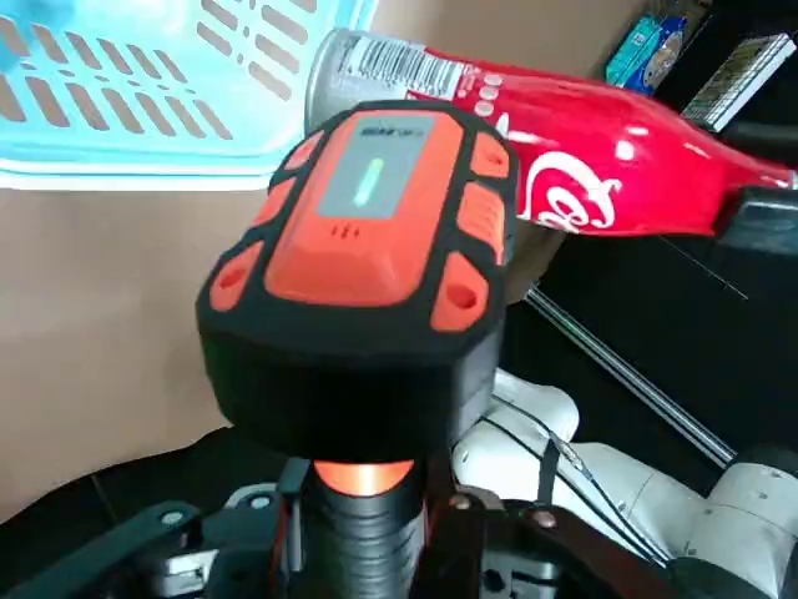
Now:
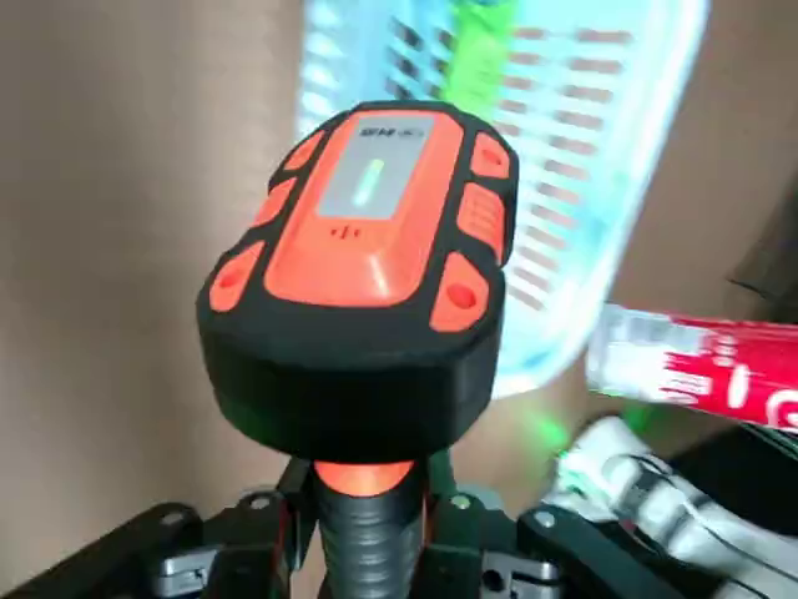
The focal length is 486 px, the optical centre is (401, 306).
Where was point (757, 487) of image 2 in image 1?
[528, 351]
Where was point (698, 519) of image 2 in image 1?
hidden
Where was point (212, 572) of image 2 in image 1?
on the gripper
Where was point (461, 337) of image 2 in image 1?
moved
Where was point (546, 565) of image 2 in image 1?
on the gripper
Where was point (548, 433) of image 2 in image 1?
hidden
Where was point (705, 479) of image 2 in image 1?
hidden
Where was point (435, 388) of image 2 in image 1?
on the gripper
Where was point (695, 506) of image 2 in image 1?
hidden
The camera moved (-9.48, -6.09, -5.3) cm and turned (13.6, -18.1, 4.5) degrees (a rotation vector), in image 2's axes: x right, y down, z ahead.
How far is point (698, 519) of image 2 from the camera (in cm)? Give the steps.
In image 1: hidden, so can't triangulate
Estimated depth ≈ 71.2 cm
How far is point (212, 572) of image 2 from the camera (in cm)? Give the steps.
In image 1: it moves with the camera, so can't triangulate
Estimated depth ≈ 7.8 cm
